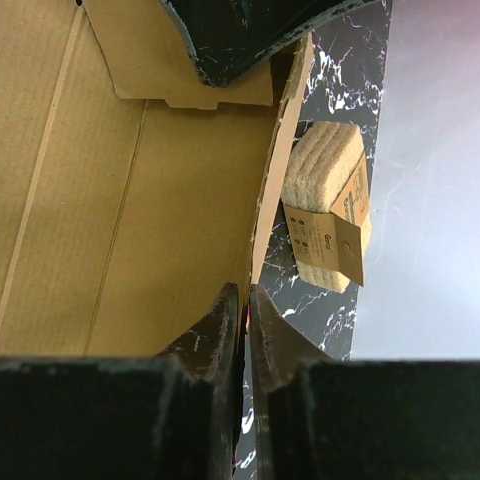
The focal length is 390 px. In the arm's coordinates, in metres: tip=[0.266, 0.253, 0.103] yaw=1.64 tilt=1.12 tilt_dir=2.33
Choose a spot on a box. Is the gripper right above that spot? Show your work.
Box: pixel (75, 200)
Spot straight below the gripper: (91, 259)
Error right in the image ~ -0.006 m
Error up in the image ~ 0.031 m
Image right, in the arm's axes = (cos(yaw), sin(yaw)) = (cos(1.64), sin(1.64)) = (-0.069, 0.998)
Image up, in the arm's axes = (-sin(yaw), cos(yaw)) = (-0.998, -0.069)
Move = error right * image right + error up * image up = -0.006 * (-0.069, 0.998) + 0.031 * (-0.998, -0.069) = (-0.031, -0.008) m
New position = tip + move = (0.266, 0.253) + (-0.031, -0.008) = (0.235, 0.245) m
Length of the move = sqrt((-0.031)**2 + (-0.008)**2) = 0.032 m
Lined up (within 0.02 m)? 0.032 >= 0.02, so no
